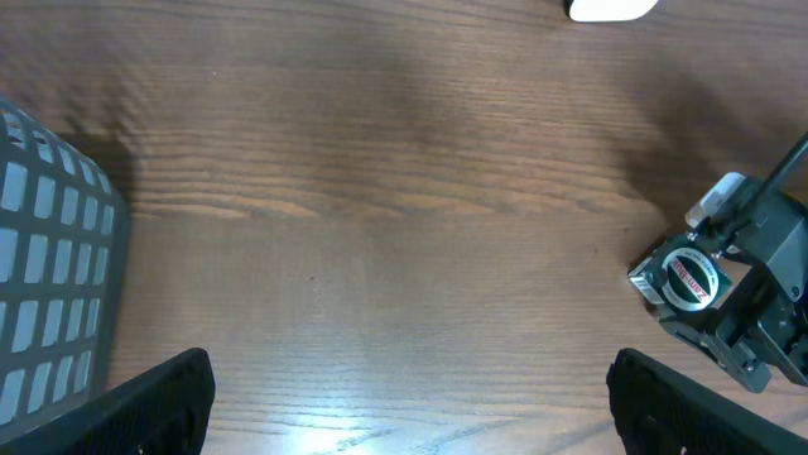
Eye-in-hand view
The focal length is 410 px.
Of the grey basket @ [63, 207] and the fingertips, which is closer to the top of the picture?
The grey basket @ [63, 207]
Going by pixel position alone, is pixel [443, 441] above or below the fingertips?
Below
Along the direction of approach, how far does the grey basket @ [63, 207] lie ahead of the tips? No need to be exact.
Approximately 6 in
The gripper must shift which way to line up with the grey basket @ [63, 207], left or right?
Left
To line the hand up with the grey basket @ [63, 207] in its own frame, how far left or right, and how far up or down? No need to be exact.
Left: 8 in, down: 1 in
